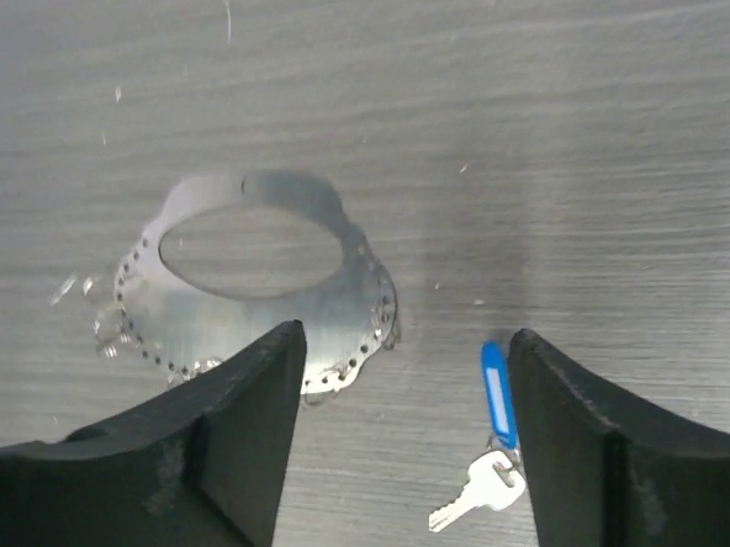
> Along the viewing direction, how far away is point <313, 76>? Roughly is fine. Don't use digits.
Twenty-nine centimetres.
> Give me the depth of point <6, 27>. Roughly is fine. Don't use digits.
Thirty-seven centimetres.
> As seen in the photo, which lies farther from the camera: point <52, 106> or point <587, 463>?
Point <52, 106>.
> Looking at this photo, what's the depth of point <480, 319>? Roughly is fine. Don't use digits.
Twenty-five centimetres.
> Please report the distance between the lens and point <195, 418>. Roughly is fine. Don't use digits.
Nine centimetres.
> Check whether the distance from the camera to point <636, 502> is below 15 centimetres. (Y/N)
Y.
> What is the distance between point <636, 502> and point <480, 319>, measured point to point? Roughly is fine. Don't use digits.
Nineteen centimetres.
